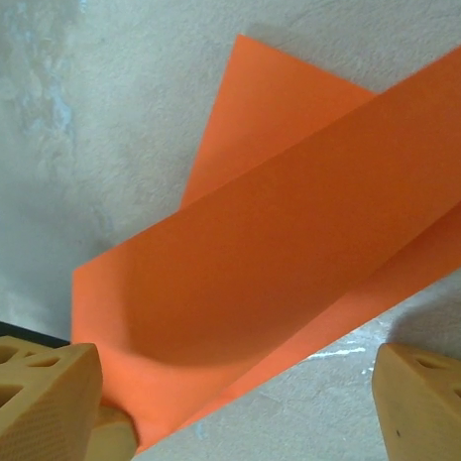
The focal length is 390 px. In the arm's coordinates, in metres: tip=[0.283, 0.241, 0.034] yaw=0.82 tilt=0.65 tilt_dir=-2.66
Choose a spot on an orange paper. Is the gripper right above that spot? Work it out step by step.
Orange paper: at (323, 187)
Where the gripper would land: (237, 361)
Error right in the picture ≈ 0.021 m
Error up in the picture ≈ 0.046 m
Picture right, in the arm's axes = (cos(yaw), sin(yaw)) = (cos(0.82), sin(0.82)) = (0.682, 0.731)
Picture up, in the arm's axes = (-sin(yaw), cos(yaw)) = (-0.731, 0.682)
Move = error right × picture right + error up × picture up = 0.021 × (0.682, 0.731) + 0.046 × (-0.731, 0.682) = (-0.019, 0.047) m
New position = tip + move = (0.283, 0.241) + (-0.019, 0.047) = (0.264, 0.288) m
Length of the move = √((-0.019)² + 0.047²) = 0.051 m
Lined up (within 0.02 m)? 0.051 ≥ 0.02, so no
